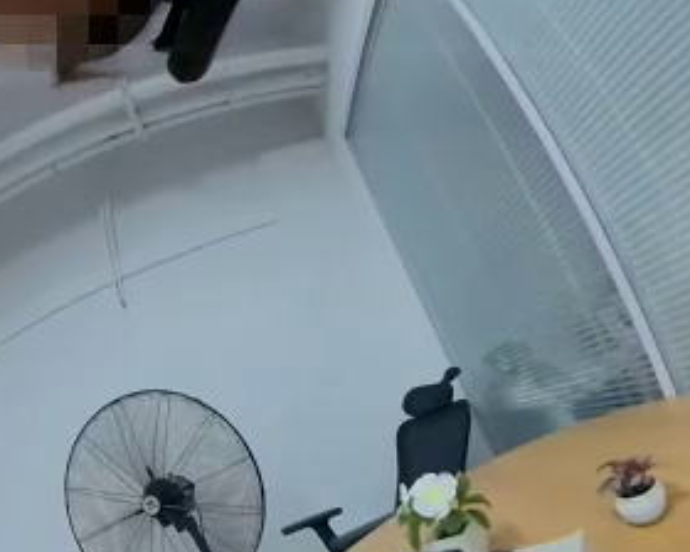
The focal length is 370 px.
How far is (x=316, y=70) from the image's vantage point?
213.8cm

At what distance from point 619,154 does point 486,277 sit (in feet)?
2.14

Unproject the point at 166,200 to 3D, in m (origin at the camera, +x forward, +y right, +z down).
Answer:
(2.213, -1.009, -0.437)

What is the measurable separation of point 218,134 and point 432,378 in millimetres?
1949

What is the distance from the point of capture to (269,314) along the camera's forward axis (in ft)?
6.33

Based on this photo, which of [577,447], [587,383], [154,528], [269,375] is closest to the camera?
[577,447]

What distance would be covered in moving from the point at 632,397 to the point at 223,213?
6.934 feet

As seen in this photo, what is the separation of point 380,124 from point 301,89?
74.5 cm

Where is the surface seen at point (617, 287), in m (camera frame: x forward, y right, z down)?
(0.689, 0.599, -0.002)

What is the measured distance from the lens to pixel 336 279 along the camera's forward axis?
2.00 metres

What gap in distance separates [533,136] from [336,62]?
1.43 metres

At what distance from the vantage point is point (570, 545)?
0.22 meters

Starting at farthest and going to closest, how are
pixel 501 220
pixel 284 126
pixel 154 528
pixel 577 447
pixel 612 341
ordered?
1. pixel 284 126
2. pixel 154 528
3. pixel 501 220
4. pixel 612 341
5. pixel 577 447

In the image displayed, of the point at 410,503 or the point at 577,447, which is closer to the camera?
the point at 410,503

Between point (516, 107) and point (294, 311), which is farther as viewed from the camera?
point (294, 311)

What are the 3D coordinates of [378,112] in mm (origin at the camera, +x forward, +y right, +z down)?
(1663, 115, -721)

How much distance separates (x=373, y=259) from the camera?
6.561 ft

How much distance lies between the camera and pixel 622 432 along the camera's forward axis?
546 mm

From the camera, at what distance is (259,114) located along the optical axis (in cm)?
250.2

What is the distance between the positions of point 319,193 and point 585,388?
177.1cm

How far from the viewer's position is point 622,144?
2.014 feet

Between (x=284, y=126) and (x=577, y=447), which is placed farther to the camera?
(x=284, y=126)

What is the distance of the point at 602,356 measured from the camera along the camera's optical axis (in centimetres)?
77.6
